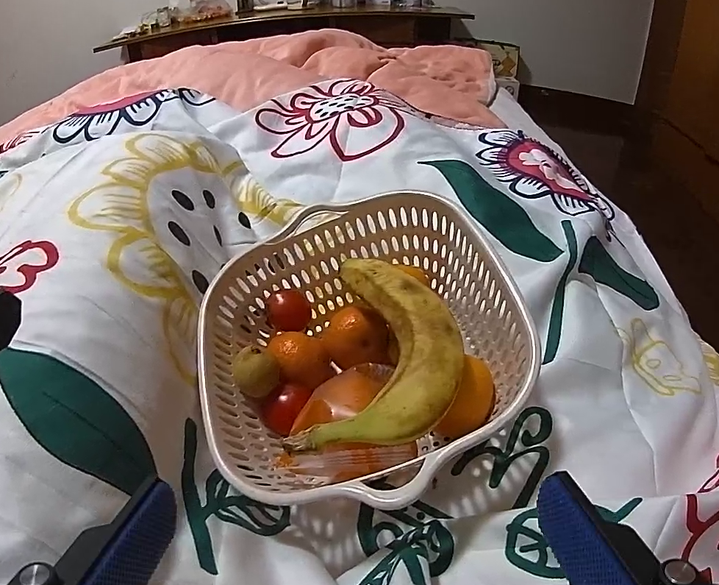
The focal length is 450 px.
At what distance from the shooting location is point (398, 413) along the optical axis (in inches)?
7.55

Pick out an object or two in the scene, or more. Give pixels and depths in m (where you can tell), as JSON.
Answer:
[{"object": "cream perforated basket", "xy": [221, 394], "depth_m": 0.232}, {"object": "clear bag", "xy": [346, 405]}, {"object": "small green fruit", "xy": [256, 370], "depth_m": 0.242}, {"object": "wooden shelf", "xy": [287, 23], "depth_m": 2.098}, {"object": "spotted banana", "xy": [420, 350], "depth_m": 0.208}, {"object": "pink blanket", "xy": [324, 56], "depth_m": 0.936}]

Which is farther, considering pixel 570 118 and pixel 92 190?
pixel 570 118

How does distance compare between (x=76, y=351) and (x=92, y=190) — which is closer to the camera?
(x=76, y=351)

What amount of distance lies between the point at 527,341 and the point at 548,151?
474 millimetres

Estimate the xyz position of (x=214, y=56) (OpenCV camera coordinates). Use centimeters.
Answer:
(-28.0, -47.4, 77.6)

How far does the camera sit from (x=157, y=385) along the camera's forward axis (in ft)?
0.614

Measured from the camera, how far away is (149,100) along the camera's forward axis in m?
0.447

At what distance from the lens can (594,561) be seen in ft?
0.234

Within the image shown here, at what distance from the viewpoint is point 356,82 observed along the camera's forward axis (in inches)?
22.07

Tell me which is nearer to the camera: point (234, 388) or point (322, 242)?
point (234, 388)

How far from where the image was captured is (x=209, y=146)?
39.3cm

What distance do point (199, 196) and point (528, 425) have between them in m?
0.275

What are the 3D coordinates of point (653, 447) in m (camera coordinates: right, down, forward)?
(0.164, 0.080, 0.201)

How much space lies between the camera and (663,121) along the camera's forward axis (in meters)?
1.756

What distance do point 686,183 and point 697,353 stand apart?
1.910 m

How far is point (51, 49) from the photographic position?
220.2cm

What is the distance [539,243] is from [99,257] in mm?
305
